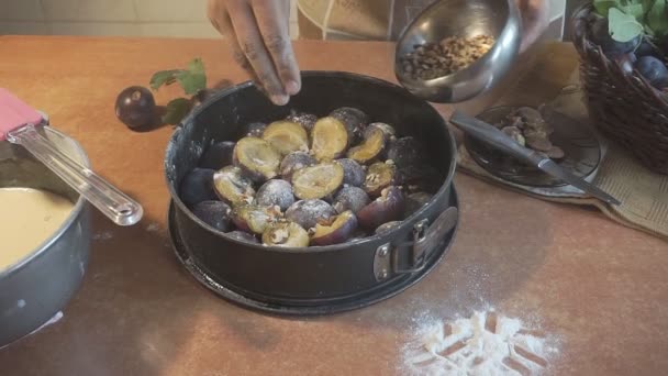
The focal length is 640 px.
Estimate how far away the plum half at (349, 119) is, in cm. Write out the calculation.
Opposite edges: (334, 109), (358, 138)
Physical span ≈ 5.5 cm
Apparent span = √((358 - 334)² + (138 - 109)²) = 38 px
Distance = focal length × physical span / apparent span = 640 × 5.5 / 38 = 92.6 cm
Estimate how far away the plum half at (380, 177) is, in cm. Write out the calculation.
Opposite edges: (377, 162), (377, 194)
Physical span ≈ 4.3 cm
Apparent span = 194 - 162 = 32 px
Distance = focal length × physical span / apparent span = 640 × 4.3 / 32 = 86.0 cm
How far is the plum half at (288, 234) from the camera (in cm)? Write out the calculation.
Opposite edges: (261, 235), (309, 235)
Physical span ≈ 5.5 cm
Apparent span = 309 - 261 = 48 px
Distance = focal length × physical span / apparent span = 640 × 5.5 / 48 = 73.3 cm
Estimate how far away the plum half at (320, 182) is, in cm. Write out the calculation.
Opposite edges: (292, 187), (344, 175)
Physical span ≈ 6.9 cm
Apparent span = √((344 - 292)² + (187 - 175)²) = 53 px
Distance = focal length × physical span / apparent span = 640 × 6.9 / 53 = 83.3 cm
